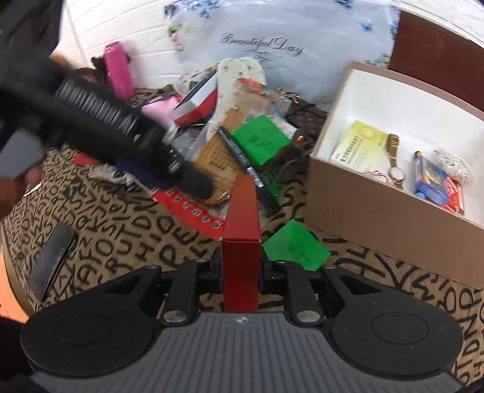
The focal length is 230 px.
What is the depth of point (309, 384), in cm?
3.3
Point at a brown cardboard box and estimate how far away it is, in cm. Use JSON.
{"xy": [377, 216], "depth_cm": 18.9}
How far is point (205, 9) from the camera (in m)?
0.330
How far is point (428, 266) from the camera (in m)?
0.195
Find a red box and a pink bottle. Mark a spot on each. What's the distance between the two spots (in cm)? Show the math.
Red box: pixel (239, 274), depth: about 9.7 cm
Pink bottle: pixel (115, 55), depth: about 45.2 cm
Difference across the image: about 56.9 cm
Depth difference = 45.2 - 9.7 = 35.5 cm
Straight-line distance = sqrt(difference across the image^2 + depth difference^2) = sqrt(56.9^2 + 35.5^2) = 67.1 cm
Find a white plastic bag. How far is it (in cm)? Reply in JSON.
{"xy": [305, 44], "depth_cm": 28.9}
